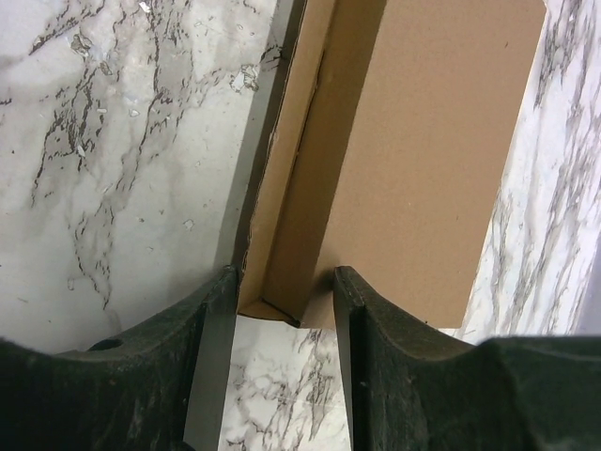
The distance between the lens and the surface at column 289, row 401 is 19.6 cm.
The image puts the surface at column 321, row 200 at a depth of 14.6 cm.
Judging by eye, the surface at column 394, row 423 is 6.6 cm from the camera.
